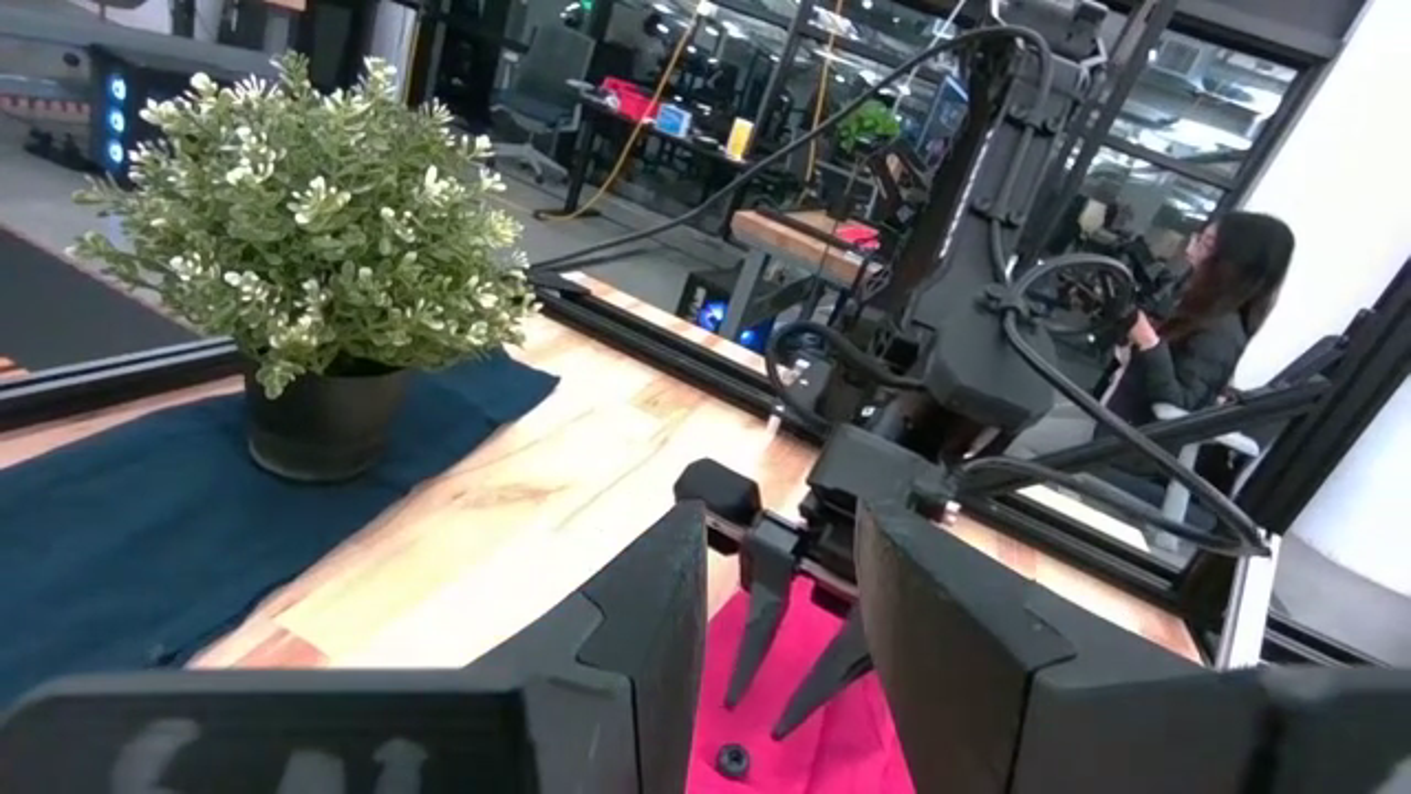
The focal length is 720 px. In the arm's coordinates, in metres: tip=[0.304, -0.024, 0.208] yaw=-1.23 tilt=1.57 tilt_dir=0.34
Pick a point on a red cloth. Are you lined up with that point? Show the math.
Red cloth: at (841, 757)
Spot straight below the gripper: below the picture
Gap right in the picture ≈ 0.144 m
Gap up in the picture ≈ 0.184 m
Picture right, in the arm's axes = (cos(yaw), sin(yaw)) = (cos(-1.23), sin(-1.23)) = (0.334, -0.942)
Picture up, in the arm's axes = (-sin(yaw), cos(yaw)) = (0.942, 0.334)
Move = gap right · picture right + gap up · picture up = 0.144 · (0.334, -0.942) + 0.184 · (0.942, 0.334) = (0.221, -0.074) m
New position = tip + move = (0.304, -0.024) + (0.221, -0.074) = (0.525, -0.098) m
Distance to move = √(0.221² + (-0.074)²) = 0.233 m
Lined up (within 0.02 m)? 0.233 ≥ 0.02, so no
